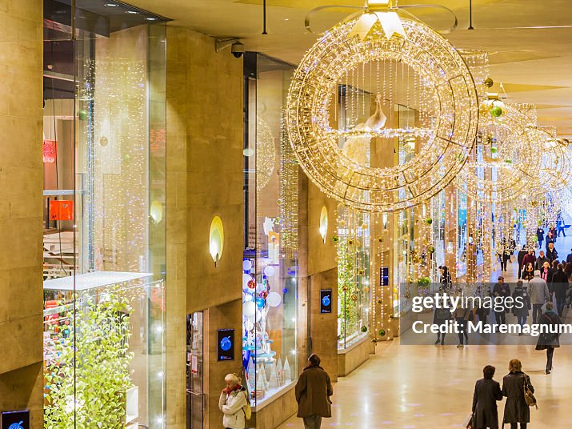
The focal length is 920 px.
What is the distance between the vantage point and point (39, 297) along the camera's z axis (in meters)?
7.42

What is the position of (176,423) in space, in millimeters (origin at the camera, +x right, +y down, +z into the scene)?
(-1192, 2277, 10007)

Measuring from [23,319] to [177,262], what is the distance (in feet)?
9.51

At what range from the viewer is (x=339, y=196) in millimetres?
5871

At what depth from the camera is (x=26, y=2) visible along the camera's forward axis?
722 cm

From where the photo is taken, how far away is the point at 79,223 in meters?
8.54

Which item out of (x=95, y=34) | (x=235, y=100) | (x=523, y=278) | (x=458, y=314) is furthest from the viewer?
(x=523, y=278)

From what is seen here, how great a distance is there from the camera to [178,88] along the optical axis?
9.99 metres

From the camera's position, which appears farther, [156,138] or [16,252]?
[156,138]

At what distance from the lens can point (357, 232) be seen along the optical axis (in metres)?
17.0

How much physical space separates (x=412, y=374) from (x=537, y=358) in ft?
9.48

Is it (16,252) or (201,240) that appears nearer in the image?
(16,252)

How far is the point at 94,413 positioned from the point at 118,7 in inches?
153

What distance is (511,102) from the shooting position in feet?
61.5

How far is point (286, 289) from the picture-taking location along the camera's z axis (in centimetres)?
1340

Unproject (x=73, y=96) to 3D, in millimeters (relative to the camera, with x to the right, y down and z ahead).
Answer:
(-1835, -1018, 7993)

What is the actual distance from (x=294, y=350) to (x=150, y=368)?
13.7 ft

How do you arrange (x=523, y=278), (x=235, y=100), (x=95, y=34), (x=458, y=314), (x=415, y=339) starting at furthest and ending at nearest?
(x=523, y=278) > (x=415, y=339) > (x=458, y=314) > (x=235, y=100) > (x=95, y=34)

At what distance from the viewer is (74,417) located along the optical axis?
7.80m

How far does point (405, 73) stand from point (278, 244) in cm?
347

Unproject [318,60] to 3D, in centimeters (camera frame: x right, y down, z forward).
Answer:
(20, -96, 570)

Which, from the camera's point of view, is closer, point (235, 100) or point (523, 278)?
point (235, 100)

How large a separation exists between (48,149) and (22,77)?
777 mm
